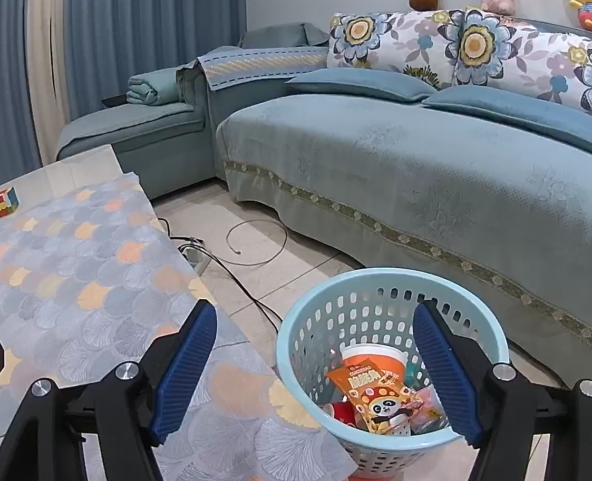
what's the real distance the basket at pixel (x=318, y=321) to the white cup at pixel (x=374, y=353)
Report lengths in centimeters. Tell me briefly. -> The distance is about 9.2 centimetres.
what's the real distance the floor at pixel (x=297, y=247) to the orange snack packet at pixel (x=379, y=392)
Report lengths in centimeters. Tell me briefly. -> The distance is about 76.7 centimetres.
what's the real distance the sofa at pixel (x=450, y=179) to the pink wrapper at pixel (x=426, y=405)
Report lengths in centimeters. Tell me briefly. -> The distance is about 44.9 centimetres.
what's the real distance the spot at (x=268, y=241) to the spot at (x=147, y=188)
Report lengths in centimeters. Tell me briefly. -> The distance is about 68.6 centimetres.
what's the real distance the spot at (x=210, y=134) to the spot at (x=276, y=262)
Report lengths in centimeters. Tell me briefly. -> The distance is about 79.5 centimetres.
what's the real distance the spot at (x=210, y=122) to the spot at (x=318, y=78)
Report lengths in centimeters. Tell me briefly. -> The distance is about 50.8 centimetres.
